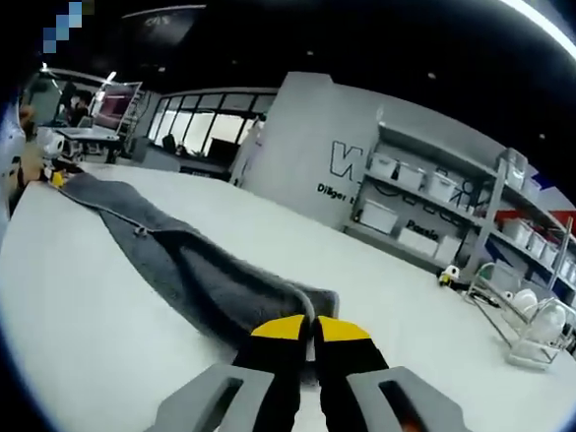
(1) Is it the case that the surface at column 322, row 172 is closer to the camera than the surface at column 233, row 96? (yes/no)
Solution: Yes
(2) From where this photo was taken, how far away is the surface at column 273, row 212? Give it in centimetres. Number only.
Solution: 93.8
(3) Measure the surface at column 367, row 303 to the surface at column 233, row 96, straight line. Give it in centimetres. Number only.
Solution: 509.7
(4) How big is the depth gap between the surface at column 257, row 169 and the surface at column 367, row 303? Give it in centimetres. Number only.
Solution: 275.0
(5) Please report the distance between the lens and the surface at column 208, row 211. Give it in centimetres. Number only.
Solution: 61.1
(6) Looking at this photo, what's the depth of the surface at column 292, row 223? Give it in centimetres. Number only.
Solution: 84.6
